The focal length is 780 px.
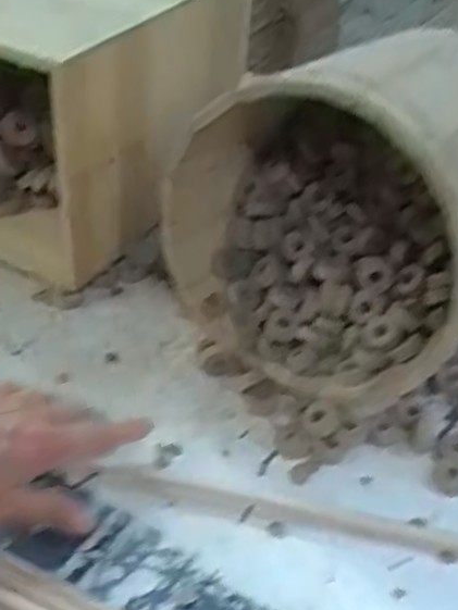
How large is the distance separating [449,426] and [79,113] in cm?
34.9

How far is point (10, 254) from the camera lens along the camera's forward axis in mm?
684

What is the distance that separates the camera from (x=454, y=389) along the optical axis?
1.972 ft

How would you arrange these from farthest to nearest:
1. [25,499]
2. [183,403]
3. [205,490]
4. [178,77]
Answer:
[178,77], [183,403], [205,490], [25,499]

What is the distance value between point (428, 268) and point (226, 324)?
15.2cm

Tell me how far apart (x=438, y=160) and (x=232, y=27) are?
340mm

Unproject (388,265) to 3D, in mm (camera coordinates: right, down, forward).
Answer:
(117, -28, 587)

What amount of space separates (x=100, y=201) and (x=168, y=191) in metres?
0.088

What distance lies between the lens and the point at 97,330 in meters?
0.631

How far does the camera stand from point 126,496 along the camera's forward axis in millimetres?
503

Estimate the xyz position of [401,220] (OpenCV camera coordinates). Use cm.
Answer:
(12.8, -6.2, 59.5)

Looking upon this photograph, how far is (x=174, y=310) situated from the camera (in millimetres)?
651

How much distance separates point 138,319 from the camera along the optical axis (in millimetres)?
644

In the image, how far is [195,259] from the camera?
2.006ft

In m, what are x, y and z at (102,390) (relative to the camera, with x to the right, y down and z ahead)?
(-0.093, 0.064, 0.569)

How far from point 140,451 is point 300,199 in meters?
0.237

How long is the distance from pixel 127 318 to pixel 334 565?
27.1 cm

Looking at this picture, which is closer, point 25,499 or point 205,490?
point 25,499

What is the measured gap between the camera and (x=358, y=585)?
0.466 m

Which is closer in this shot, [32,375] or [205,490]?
[205,490]

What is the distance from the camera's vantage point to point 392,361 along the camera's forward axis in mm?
552

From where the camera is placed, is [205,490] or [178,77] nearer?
[205,490]

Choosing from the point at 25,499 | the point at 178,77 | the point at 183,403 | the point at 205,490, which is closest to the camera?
the point at 25,499
